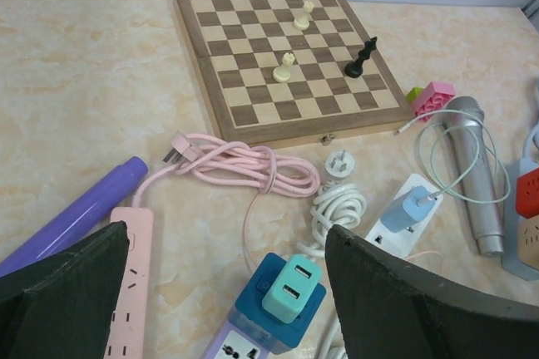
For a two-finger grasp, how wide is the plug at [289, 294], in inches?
Probably around 1.0in.
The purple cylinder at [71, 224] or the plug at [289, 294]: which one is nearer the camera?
Pretty sure it's the plug.
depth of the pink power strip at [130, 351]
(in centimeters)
Estimated at 31.3cm.
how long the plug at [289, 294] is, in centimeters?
Looks like 4.7cm.
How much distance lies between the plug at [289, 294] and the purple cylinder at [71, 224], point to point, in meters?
Best guess: 0.222m.
